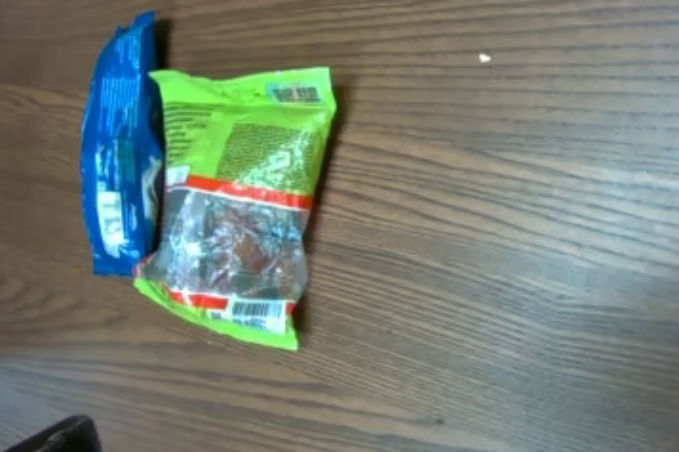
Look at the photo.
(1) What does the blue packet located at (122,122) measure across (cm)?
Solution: 5.5 cm.
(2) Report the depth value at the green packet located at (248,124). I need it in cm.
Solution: 39.3 cm.
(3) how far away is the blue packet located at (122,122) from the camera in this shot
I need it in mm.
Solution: 425 mm.
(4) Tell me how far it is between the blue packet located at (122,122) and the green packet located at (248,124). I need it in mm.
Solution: 101 mm.
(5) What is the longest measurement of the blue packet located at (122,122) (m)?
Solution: 0.178 m.
